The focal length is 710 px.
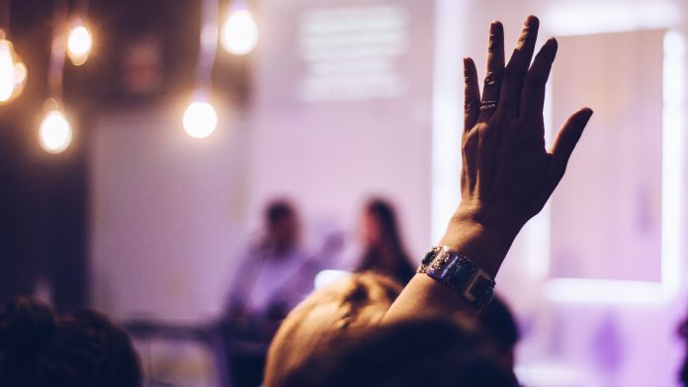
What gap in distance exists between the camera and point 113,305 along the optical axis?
6.96 m

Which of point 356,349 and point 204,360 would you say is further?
point 204,360

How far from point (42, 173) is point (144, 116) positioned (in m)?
1.13

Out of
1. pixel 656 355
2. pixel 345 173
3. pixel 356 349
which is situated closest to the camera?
pixel 356 349

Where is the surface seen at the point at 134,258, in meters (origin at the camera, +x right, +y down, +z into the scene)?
(-2.03, 0.63, 6.91)

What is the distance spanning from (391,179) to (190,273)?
7.06 feet

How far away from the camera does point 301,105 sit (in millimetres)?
6203

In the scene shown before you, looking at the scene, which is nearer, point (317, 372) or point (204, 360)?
point (317, 372)

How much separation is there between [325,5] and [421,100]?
1.24 metres

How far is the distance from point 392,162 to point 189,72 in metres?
2.20

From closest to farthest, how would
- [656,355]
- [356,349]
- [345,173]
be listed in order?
[356,349]
[656,355]
[345,173]

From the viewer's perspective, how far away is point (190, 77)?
21.8 ft

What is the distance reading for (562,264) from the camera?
199 inches

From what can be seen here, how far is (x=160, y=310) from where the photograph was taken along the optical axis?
21.9 feet

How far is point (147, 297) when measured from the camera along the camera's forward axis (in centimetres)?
680

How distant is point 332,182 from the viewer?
19.9 feet

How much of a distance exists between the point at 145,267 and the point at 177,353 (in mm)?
892

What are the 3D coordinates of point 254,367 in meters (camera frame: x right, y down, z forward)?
(-0.55, 1.07, 4.37)

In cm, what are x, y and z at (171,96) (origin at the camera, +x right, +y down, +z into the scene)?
(-162, -91, 667)

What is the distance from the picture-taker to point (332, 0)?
612cm

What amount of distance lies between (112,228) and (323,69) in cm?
270

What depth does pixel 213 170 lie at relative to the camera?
258 inches

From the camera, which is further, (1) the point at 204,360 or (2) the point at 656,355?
(1) the point at 204,360
